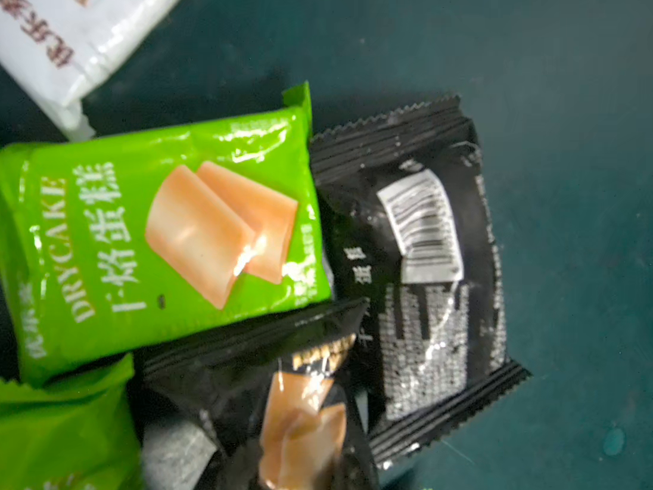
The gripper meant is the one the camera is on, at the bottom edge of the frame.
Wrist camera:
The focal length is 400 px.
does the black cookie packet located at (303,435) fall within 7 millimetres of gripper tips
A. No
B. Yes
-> A
